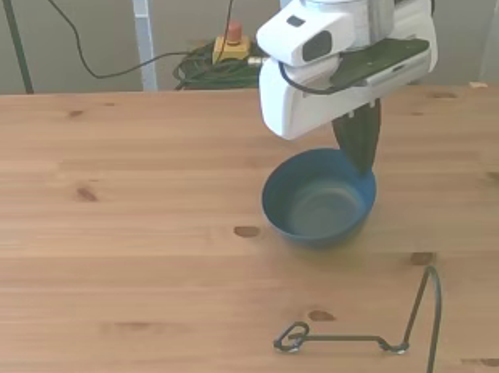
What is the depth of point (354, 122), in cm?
64.8
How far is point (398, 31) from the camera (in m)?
0.615
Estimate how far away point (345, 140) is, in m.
0.663
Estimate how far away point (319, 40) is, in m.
0.555
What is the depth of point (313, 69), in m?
0.573
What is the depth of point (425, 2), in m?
0.636
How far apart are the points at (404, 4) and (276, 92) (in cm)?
16.6
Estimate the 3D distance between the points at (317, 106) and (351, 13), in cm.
9.8
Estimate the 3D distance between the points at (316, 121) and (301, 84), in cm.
4.5
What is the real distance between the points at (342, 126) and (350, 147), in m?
0.027
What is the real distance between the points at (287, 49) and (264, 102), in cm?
6.7
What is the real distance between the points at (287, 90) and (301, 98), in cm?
2.6
